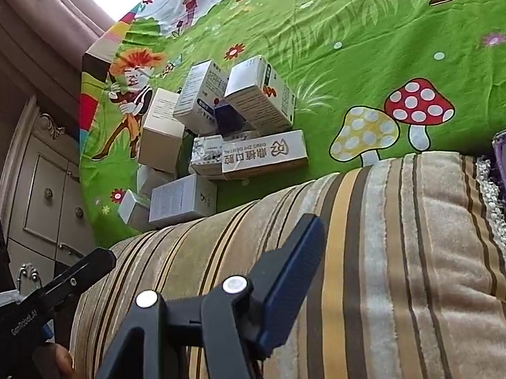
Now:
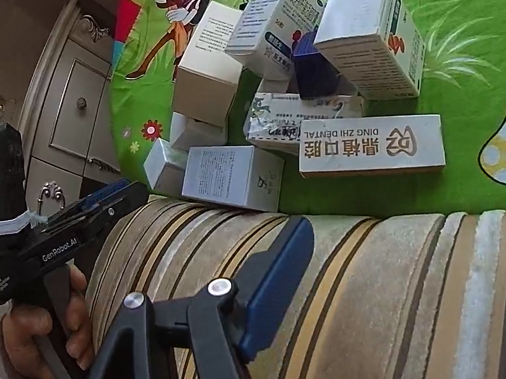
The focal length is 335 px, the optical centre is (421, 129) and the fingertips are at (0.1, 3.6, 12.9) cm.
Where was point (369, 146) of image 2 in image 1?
[261, 152]
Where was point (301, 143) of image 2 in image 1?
[222, 157]
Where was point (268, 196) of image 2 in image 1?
[208, 207]
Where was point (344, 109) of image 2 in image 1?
[247, 138]
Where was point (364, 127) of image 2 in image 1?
[257, 143]
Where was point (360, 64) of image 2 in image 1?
[251, 107]
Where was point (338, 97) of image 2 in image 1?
[243, 132]
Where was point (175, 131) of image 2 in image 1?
[141, 179]
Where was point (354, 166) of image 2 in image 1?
[253, 165]
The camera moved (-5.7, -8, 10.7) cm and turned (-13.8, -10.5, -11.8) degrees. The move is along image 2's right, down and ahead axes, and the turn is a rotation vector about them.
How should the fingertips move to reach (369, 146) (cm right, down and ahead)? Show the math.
Same point in image 1: (261, 152)
Lens distortion: large, but it mostly cancels out here
Without the rotation = (261, 152) rotated by (13.8, 10.5, 11.8) degrees = (335, 46)
Disparity in y = 46 − 146 = -100 px
Pixels from centre = 46 − 129 = -83 px
Depth = (focal length × move down − pixels from centre × move ahead) ÷ disparity = (335 × (-8) − (-83) × 10.7) ÷ (-100) = (-2680 − (-888.1)) ÷ (-100) = -1791.9 ÷ (-100) = 17.9 cm
Right of the camera = (x − centre x) × depth ÷ focal length = (369 − 421) × 17.9 ÷ 335 = -2.8 cm
Down from the camera = (y − centre y) × depth ÷ focal length = (146 − 129) × 17.9 ÷ 335 = 0.9 cm
From the fingertips = (right, down, depth) − fingertips = (-2.8, 0.9, 17.9) − (0.1, 3.6, 12.9) = (-2.9, -2.7, 5.0) cm
Is that point where the fingertips would close? no
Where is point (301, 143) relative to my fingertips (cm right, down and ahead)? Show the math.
Same point in image 1: (222, 157)
Lens distortion: large, but it mostly cancels out here
Without the rotation = (222, 157) rotated by (13.8, 10.5, 11.8) degrees = (301, 44)
Disparity in y = 44 − 143 = -99 px
Pixels from centre = 44 − 129 = -85 px
Depth = (focal length × move down − pixels from centre × move ahead) ÷ disparity = (335 × (-8) − (-85) × 10.7) ÷ (-99) = (-2680 − (-909.5)) ÷ (-99) = -1770.5 ÷ (-99) = 17.9 cm
Right of the camera ≈ -6.8 cm
Down from the camera ≈ 0.8 cm
From the fingertips = (right, down, depth) − fingertips = (-6.8, 0.8, 17.9) − (0.1, 3.6, 12.9) = (-6.9, -2.8, 5.0) cm
Is that point where the fingertips would close? no
